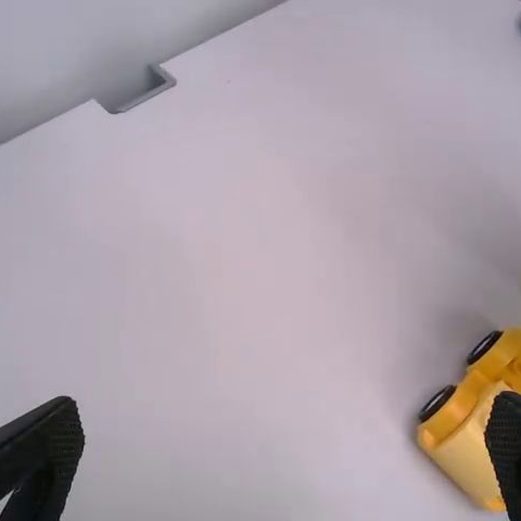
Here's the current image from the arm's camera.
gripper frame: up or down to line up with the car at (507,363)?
Down

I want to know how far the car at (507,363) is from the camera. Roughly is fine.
23 centimeters

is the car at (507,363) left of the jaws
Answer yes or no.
No

